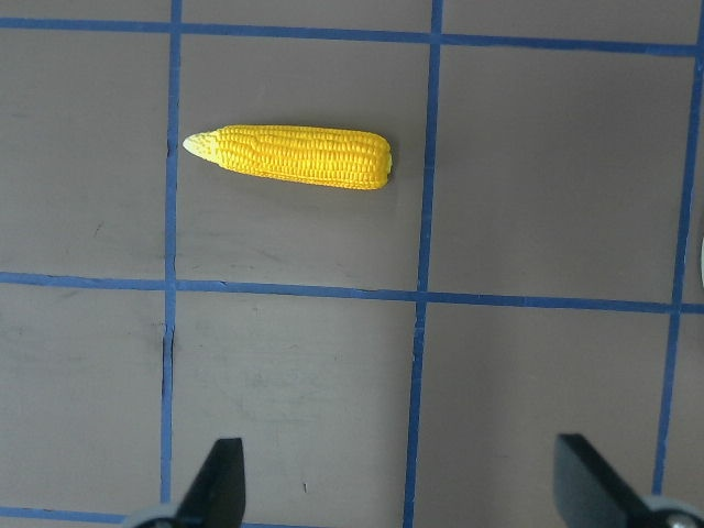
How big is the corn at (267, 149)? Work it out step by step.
True span: about 18.3 cm
Edges: (185, 140), (392, 164)
Apparent span = sqrt((392 - 185)^2 + (164 - 140)^2) = 208 px
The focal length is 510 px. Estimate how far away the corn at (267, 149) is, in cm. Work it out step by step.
Distance = focal length * true span / apparent span = 510 * 18.3 / 208 = 44.9 cm
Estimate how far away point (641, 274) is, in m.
0.48
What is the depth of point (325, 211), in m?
0.48
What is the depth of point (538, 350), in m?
0.48
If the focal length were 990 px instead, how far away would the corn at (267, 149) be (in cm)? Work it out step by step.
Distance = focal length * true span / apparent span = 990 * 18.3 / 208 = 87.1 cm
